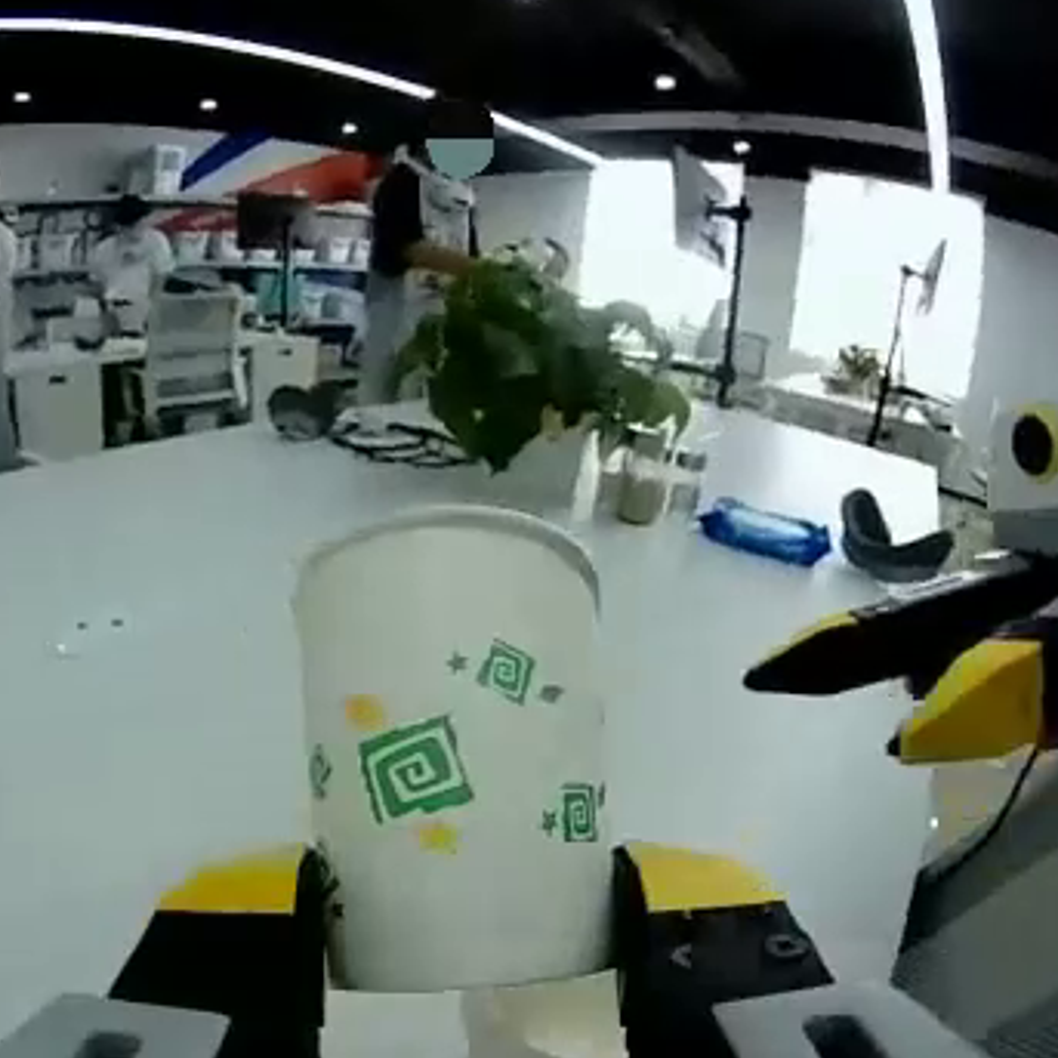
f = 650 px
Does the paper cup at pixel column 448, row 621 lie closer to the camera than the potted plant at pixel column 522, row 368, or farther from it?
Answer:
closer
Quick one: in the image, is the potted plant down or up from the paper cup?
Answer:
up
Is the paper cup too wide for the robot's fingers, which open to 3 centimetres? Answer yes or no.
Answer:
yes
